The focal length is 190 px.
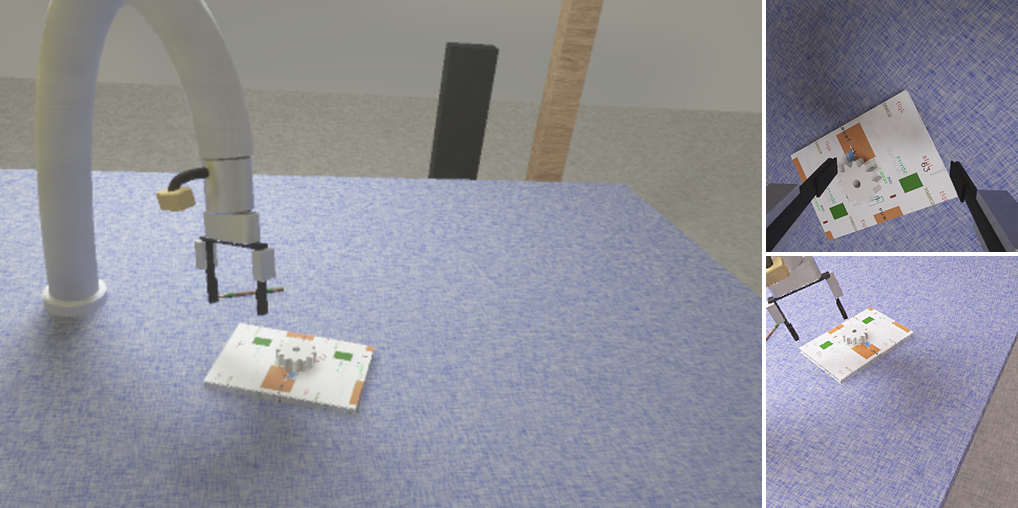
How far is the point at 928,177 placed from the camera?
222mm

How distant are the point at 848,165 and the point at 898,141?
70 millimetres

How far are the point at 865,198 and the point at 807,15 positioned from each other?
0.266 m

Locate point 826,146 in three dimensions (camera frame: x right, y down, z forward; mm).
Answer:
(-91, 29, 268)

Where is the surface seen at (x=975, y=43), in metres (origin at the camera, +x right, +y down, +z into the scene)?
(0.093, -0.091, 0.203)

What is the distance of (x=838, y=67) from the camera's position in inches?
10.38

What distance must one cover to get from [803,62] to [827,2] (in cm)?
8.9

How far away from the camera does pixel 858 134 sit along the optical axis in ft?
0.818

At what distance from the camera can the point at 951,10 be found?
0.208m

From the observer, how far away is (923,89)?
22.6cm

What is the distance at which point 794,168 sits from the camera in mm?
306

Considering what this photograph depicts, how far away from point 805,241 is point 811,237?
0.050ft

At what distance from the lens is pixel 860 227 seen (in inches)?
10.28

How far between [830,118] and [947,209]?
0.657 ft

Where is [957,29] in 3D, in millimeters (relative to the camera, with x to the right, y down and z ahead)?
(74, -109, 208)

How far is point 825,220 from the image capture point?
280 millimetres

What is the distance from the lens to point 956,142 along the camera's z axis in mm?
218
